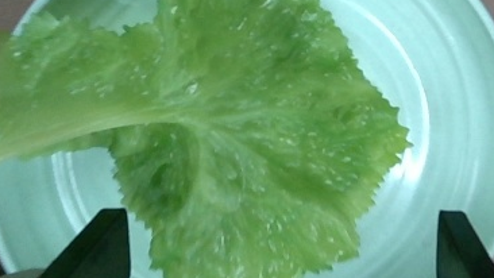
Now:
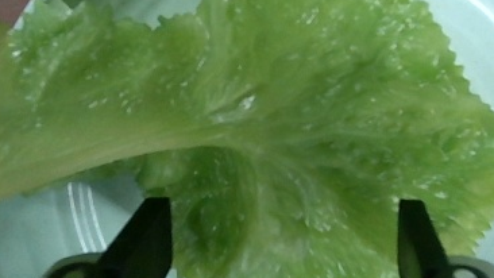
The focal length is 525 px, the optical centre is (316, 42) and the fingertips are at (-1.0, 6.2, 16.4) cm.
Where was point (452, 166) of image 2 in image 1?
[350, 135]
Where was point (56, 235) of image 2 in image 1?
[42, 193]
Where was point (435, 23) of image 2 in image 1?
[336, 27]
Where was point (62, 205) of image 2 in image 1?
[48, 170]
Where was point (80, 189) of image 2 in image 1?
[62, 158]
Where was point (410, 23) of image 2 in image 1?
[318, 28]
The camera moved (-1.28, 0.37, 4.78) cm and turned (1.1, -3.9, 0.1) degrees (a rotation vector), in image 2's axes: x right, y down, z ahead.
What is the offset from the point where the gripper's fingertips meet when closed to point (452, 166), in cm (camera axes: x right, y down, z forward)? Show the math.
In image 1: (350, 135)
Lens distortion: small
With the camera's turn undone = (350, 135) rotated by (-1.1, 3.9, -0.1) degrees = (386, 146)
Parallax in x = 386 − 452 = -66 px
Pixels from centre = 386 − 316 = 70 px
Depth = (focal length × move right − pixels from centre × move ahead) / parallax = (525 × (-1.28) − 70 × 4.78) / (-66) = (-672 − 334.6) / (-66) = -1006.6 / (-66) = 15.3 cm
Right of the camera = (x − centre x) × depth / focal length = (452 − 316) × 15.3 / 525 = 4.0 cm
Down from the camera = (y − centre y) × depth / focal length = (166 − 42) × 15.3 / 525 = 3.6 cm
Offset = (right, down, depth) − fingertips = (4.0, 3.6, 15.3) − (-1.0, 6.2, 16.4) = (5.0, -2.6, -1.1) cm
Between the fingers? no
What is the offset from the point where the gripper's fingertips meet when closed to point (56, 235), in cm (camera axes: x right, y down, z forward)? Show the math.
In image 1: (42, 193)
Lens distortion: small
With the camera's turn undone = (42, 193) rotated by (-1.1, 3.9, -0.1) degrees = (85, 199)
Parallax in y = 199 − 235 = -36 px
Pixels from centre = 199 − 42 = 157 px
Depth = (focal length × move down − pixels from centre × move ahead) / parallax = (525 × 0.37 − 157 × 4.78) / (-36) = (194.25 − 750.46) / (-36) = -556.21 / (-36) = 15.5 cm
Right of the camera = (x − centre x) × depth / focal length = (56 − 316) × 15.5 / 525 = -7.7 cm
Down from the camera = (y − centre y) × depth / focal length = (235 − 42) × 15.5 / 525 = 5.7 cm
Offset = (right, down, depth) − fingertips = (-7.7, 5.7, 15.5) − (-1.0, 6.2, 16.4) = (-6.7, -0.5, -0.9) cm
Between the fingers? no
